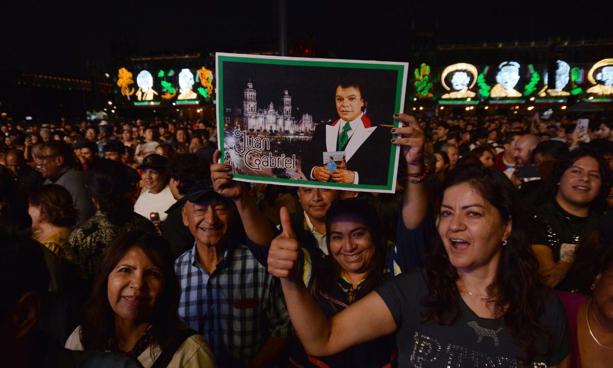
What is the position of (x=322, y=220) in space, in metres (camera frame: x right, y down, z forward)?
(0.14, 0.32, 3.67)

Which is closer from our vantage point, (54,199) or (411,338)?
(411,338)

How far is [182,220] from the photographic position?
12.1ft

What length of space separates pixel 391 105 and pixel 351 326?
3.59ft

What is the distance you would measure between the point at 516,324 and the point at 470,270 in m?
0.30

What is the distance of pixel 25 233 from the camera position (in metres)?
3.30

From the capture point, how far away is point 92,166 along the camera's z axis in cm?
385

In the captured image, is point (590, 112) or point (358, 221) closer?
point (358, 221)

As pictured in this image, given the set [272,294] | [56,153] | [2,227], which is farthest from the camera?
[56,153]

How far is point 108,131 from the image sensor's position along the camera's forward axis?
15094mm

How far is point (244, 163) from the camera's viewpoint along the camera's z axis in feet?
7.43

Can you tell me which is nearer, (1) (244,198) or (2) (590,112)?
(1) (244,198)

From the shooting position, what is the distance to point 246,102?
7.23 feet

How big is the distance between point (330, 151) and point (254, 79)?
0.54 m

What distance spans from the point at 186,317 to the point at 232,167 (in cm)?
117

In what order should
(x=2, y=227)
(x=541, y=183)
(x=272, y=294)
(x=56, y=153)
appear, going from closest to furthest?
(x=272, y=294)
(x=2, y=227)
(x=541, y=183)
(x=56, y=153)

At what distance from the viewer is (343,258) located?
2.59 metres

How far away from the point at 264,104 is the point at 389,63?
66 centimetres

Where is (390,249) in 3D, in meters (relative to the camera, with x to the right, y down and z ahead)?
(0.56, 0.44, 2.83)

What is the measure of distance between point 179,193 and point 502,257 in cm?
327

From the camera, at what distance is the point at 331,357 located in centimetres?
240

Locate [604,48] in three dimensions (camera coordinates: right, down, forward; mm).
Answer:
(40610, -18510, 57219)

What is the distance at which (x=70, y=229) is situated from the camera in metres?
3.67
